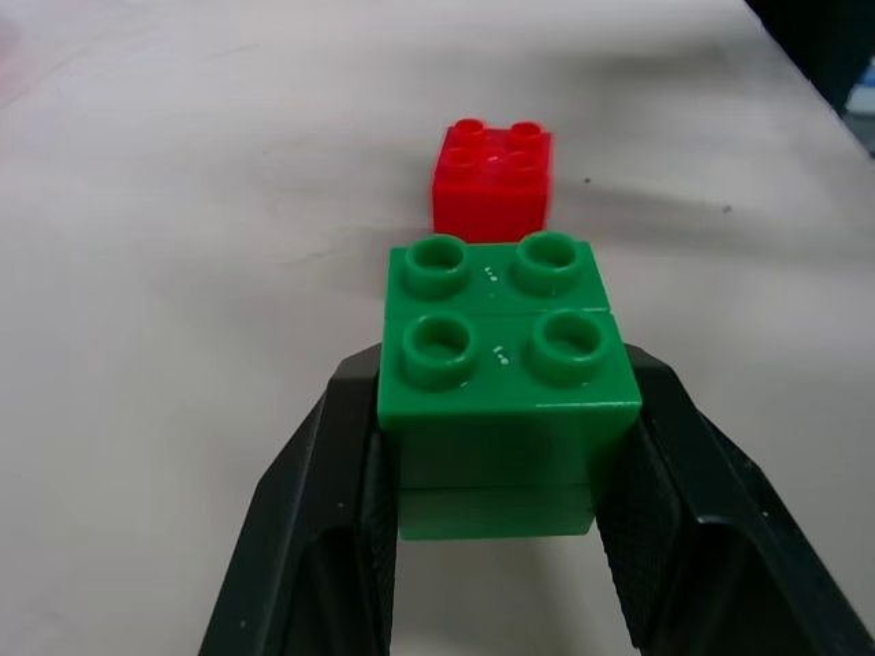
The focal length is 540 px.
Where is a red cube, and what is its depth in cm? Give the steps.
Pixel: (490, 185)
Edges: (434, 179), (550, 183)
Size in pixels = √((550 - 434)² + (183 - 179)²) = 116 px
Real size ≈ 3.1 cm
Depth = focal length · real size / size in pixels = 540 · 3.1 / 116 = 14.4 cm
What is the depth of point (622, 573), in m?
0.073
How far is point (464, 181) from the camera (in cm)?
14.3
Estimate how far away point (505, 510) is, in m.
0.082
